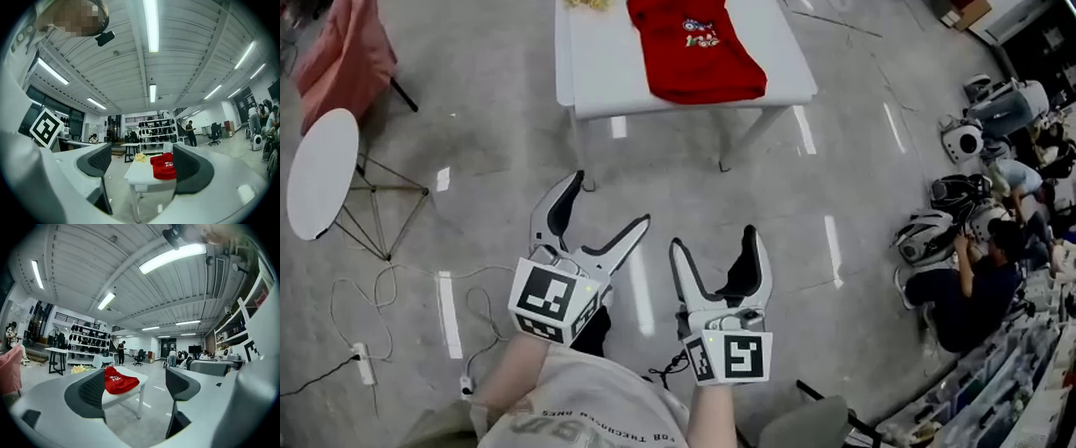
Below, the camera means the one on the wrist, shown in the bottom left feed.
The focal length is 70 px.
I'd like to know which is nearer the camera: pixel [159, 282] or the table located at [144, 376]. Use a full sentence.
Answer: In the comparison between pixel [159, 282] and the table located at [144, 376], the closer to the camera is the table located at [144, 376].
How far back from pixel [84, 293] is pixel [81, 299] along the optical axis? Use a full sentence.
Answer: The range offset of pixel [81, 299] beyond pixel [84, 293] is 0.30 m.
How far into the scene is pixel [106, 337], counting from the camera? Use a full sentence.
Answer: The distance between the lens and pixel [106, 337] is 3.50 m.
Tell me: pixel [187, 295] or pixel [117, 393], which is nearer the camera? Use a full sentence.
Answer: Of pixel [187, 295] and pixel [117, 393], the lower depth value goes to pixel [117, 393].
